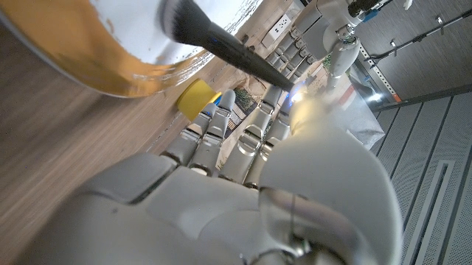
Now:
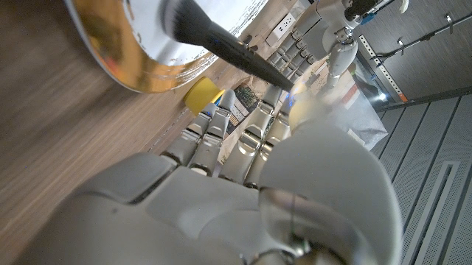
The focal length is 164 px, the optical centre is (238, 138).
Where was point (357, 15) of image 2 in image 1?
[361, 11]
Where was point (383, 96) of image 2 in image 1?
[378, 96]
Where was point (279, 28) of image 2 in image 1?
[275, 29]
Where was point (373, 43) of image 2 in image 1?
[366, 45]
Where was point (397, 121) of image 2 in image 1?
[391, 121]
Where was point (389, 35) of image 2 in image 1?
[382, 37]
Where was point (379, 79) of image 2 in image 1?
[373, 80]
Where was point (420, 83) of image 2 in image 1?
[413, 83]
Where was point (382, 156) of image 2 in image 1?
[378, 157]
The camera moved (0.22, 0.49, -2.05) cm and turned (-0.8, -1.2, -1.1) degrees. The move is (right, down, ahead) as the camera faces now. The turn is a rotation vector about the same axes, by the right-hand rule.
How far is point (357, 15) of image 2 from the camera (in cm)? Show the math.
In image 1: (361, 11)
Lens distortion: small, but non-square pixels can throw off triangulation
Depth by eye ≈ 25.5 cm
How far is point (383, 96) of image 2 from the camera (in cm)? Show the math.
In image 1: (378, 96)
Lens distortion: small
Without the rotation = (378, 96) rotated by (0.8, 1.2, 1.1) degrees = (385, 96)
Shift in x = 385 - 383 = 2 px, too small to triangulate
Depth by eye ≈ 195.4 cm
